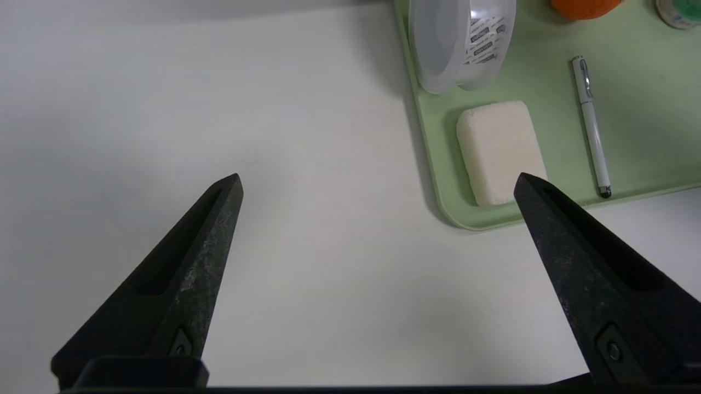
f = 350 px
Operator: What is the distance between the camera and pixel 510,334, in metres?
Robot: 0.306
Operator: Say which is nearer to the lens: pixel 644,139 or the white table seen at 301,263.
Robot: white table seen at 301,263
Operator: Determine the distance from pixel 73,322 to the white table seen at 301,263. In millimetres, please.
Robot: 176
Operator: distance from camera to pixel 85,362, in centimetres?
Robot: 6.0
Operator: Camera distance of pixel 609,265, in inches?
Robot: 3.3
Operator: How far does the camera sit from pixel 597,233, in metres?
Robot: 0.089
